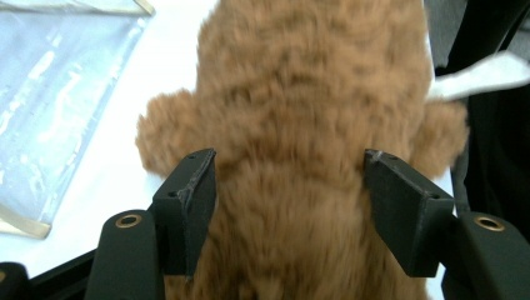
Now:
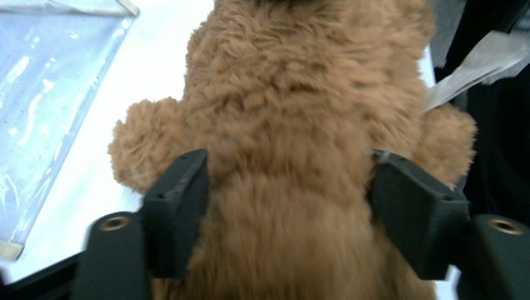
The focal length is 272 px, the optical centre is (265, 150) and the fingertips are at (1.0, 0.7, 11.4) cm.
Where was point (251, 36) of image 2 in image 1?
[254, 26]
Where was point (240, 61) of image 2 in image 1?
[245, 51]
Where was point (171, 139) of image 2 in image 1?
[186, 128]
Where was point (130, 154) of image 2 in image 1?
[153, 144]
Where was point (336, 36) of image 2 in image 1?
[336, 20]
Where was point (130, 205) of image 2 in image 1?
[151, 190]
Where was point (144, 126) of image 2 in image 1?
[161, 117]
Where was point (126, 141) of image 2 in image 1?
[148, 133]
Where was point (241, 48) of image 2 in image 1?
[246, 37]
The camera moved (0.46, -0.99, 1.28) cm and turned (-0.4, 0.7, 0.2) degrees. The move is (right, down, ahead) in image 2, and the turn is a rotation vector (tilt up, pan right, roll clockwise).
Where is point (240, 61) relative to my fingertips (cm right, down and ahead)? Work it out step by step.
Same point in image 1: (245, 51)
Lens distortion: small
Corrected for the turn = (245, 51) rotated by (0.4, -0.7, -0.2) degrees = (241, 49)
Shift in y = 49 - 61 = -12 px
Pixels from centre = 49 - 150 = -101 px
Depth = (focal length * move down - pixels from centre * move ahead) / shift = (272 * (-0.99) - (-101) * 1.28) / (-12) = (-269.28 - (-129.28)) / (-12) = -140 / (-12) = 11.7 cm
Right of the camera = (x - centre x) * depth / focal length = (240 - 265) * 11.7 / 272 = -1.1 cm
Down from the camera = (y - centre y) * depth / focal length = (61 - 150) * 11.7 / 272 = -3.8 cm
Offset = (right, down, depth) - fingertips = (-1.1, -3.8, 11.7) - (1.0, 0.7, 11.4) = (-2.1, -4.5, 0.3) cm
Between the fingers? no
